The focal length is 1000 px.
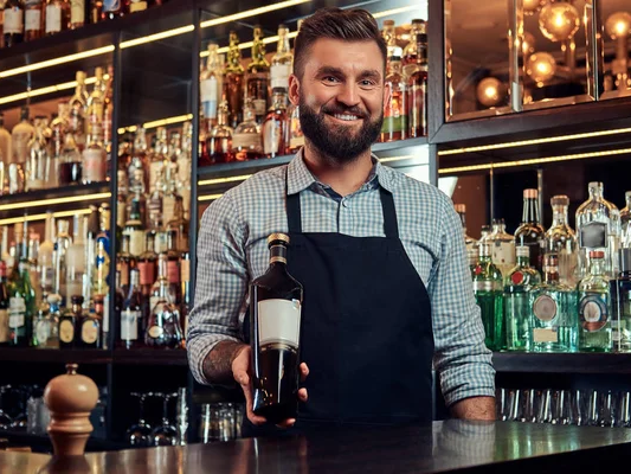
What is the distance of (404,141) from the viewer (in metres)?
2.81

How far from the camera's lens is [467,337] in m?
2.16

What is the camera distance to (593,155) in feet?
9.13

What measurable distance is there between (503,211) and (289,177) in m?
0.93

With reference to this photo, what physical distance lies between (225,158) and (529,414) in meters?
1.34

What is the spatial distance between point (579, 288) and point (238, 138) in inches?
49.5

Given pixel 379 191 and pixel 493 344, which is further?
pixel 493 344

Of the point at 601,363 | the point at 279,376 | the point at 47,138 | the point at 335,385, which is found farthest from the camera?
the point at 47,138

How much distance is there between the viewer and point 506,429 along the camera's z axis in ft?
5.08

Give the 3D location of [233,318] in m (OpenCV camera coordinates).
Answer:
(-0.17, 0.17, 2.14)

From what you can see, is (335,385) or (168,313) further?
(168,313)

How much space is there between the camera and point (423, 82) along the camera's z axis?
2.86 metres

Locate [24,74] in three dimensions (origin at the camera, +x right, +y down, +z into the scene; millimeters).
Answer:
(-1204, -673, 4146)

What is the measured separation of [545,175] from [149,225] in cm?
145

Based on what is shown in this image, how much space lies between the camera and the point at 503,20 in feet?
8.68

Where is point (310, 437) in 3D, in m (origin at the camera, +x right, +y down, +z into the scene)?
(-0.01, 0.29, 1.45)

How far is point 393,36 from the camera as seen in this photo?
119 inches

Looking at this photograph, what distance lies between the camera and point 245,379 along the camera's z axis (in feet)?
5.37

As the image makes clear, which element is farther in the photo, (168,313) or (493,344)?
(168,313)

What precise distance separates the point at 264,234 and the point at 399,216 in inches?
11.8

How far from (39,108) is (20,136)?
0.25m

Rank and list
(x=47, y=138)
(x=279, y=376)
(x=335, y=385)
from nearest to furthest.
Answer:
(x=279, y=376) → (x=335, y=385) → (x=47, y=138)

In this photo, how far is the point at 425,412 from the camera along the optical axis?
6.69 feet
